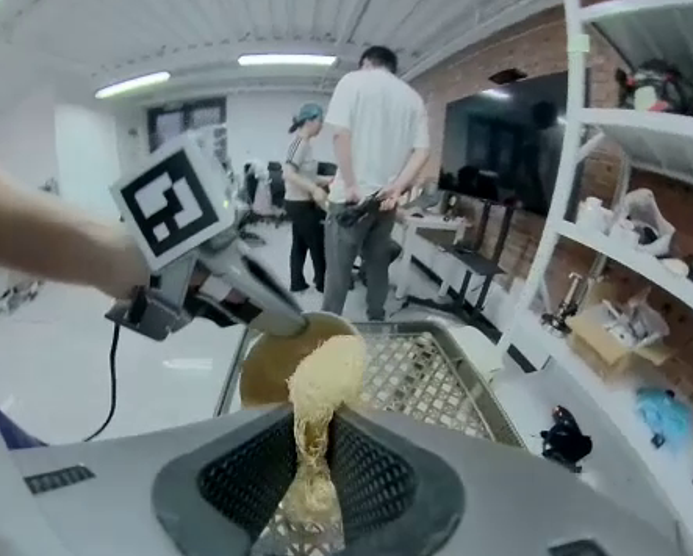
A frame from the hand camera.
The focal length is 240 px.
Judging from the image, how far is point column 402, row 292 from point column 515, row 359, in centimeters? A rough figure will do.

101 cm.

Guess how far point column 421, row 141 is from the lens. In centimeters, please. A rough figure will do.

108 cm.

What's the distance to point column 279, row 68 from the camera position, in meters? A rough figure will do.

2.75 m.

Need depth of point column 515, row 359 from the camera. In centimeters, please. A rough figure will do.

149 cm.

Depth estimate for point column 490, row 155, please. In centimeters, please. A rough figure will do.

125 cm.

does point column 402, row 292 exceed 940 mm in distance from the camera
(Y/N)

Y.

